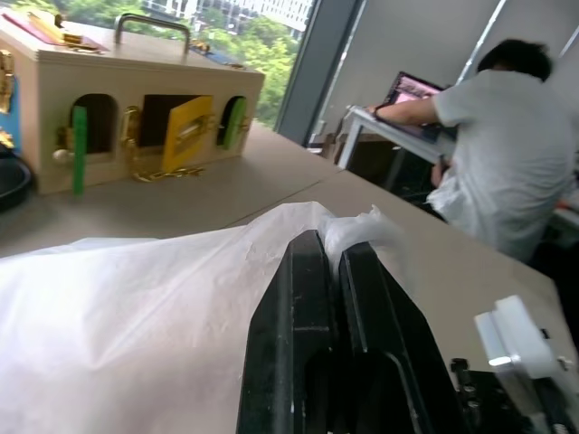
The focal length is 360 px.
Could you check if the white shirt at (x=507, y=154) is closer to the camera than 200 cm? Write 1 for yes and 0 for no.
1
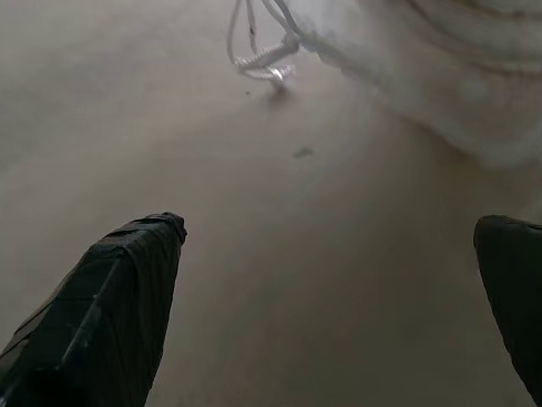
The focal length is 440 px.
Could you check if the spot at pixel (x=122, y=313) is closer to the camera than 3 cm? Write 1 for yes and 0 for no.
0
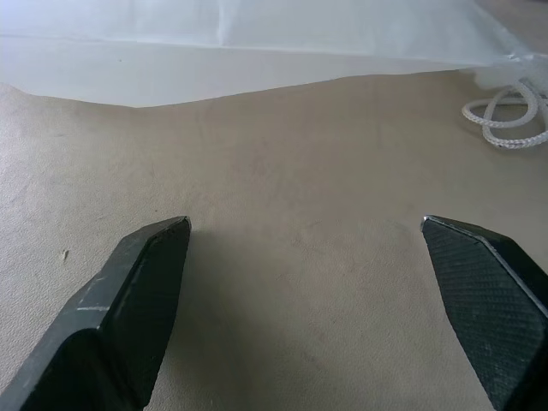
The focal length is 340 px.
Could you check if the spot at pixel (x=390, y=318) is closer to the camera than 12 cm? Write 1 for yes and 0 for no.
1
